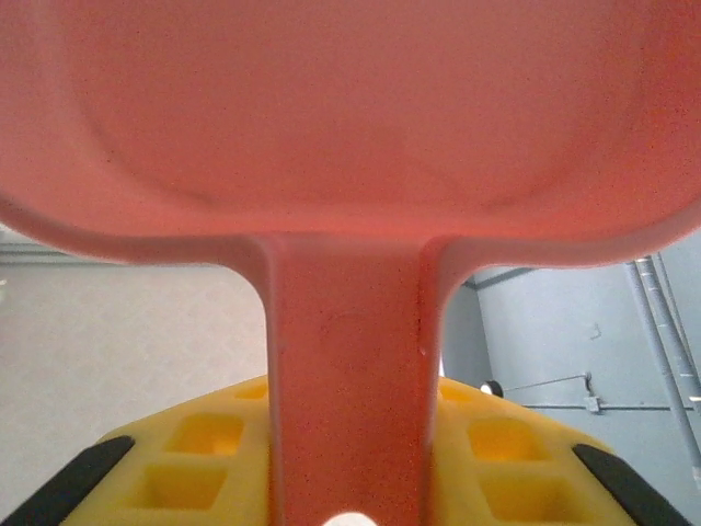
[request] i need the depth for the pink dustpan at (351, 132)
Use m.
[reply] Maybe 0.089 m.
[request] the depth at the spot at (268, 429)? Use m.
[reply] It's roughly 0.074 m from the lens.
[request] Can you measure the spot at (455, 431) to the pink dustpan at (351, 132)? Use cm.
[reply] They're about 6.0 cm apart.
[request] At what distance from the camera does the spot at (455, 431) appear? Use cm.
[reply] It's about 7.1 cm away.
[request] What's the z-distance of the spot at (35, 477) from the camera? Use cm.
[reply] That's 68.0 cm.
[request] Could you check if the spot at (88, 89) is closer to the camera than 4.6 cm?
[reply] no
